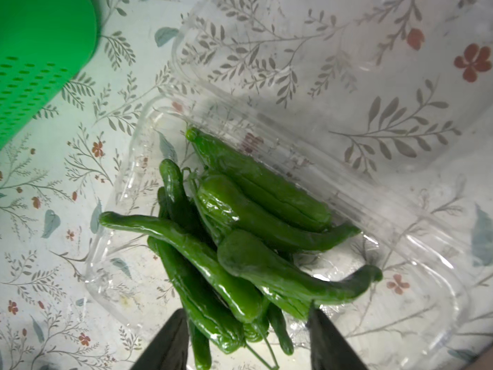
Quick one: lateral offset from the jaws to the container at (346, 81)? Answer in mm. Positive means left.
-58
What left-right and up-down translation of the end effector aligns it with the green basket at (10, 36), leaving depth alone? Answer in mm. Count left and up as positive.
(+136, +100)
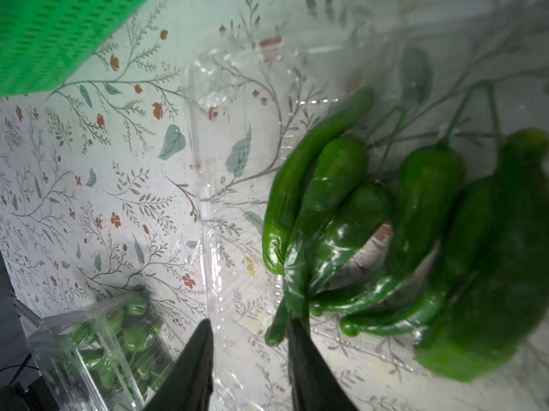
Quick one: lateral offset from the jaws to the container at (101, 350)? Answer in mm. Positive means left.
+144
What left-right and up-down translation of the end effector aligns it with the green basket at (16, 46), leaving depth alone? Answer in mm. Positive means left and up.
(+146, +104)
